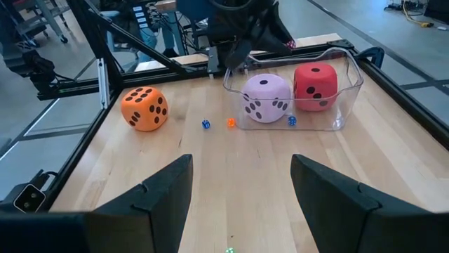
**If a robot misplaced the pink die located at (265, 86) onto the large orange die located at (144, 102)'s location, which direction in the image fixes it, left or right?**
right

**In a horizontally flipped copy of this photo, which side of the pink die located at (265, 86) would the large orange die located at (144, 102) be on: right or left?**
right

